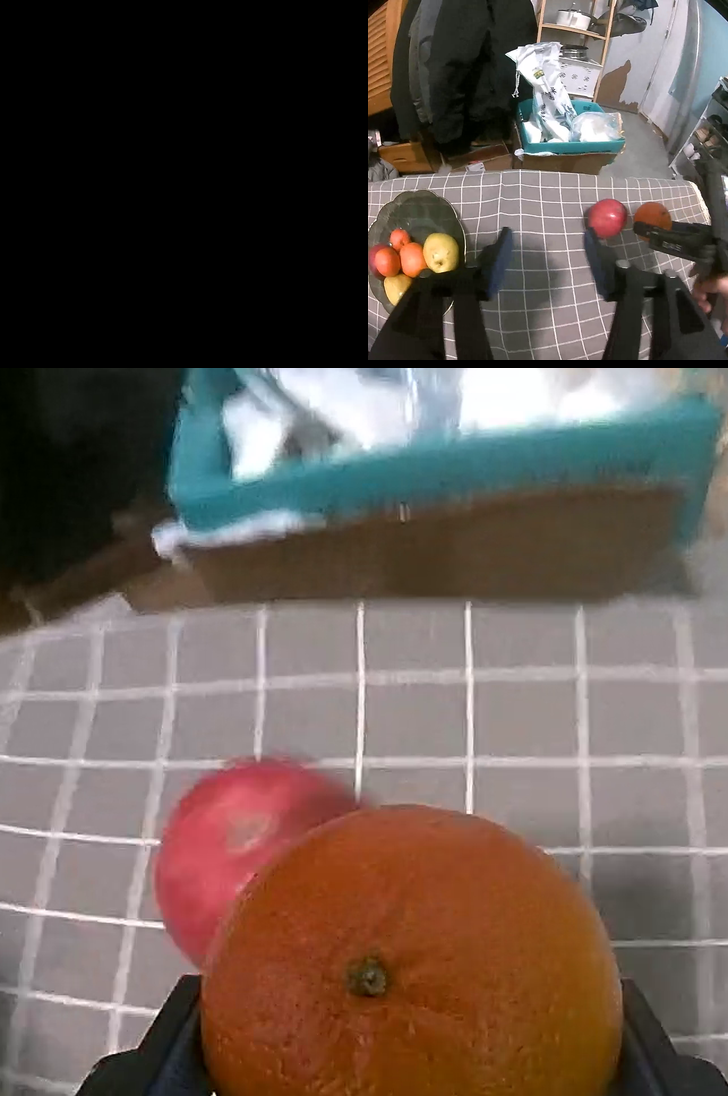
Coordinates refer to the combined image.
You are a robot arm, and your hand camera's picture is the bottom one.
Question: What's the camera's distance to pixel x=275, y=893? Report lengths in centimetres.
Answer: I'd estimate 9.9 centimetres.

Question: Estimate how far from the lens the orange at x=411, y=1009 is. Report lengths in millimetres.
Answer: Somewhere near 82 millimetres.

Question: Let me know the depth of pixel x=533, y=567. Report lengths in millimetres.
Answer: It's about 468 millimetres away.

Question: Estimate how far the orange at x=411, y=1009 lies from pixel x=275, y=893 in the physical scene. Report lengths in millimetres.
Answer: Approximately 27 millimetres.

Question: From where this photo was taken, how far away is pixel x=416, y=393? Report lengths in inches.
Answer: Looks like 16.9 inches.

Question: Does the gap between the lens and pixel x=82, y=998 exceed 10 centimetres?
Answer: yes

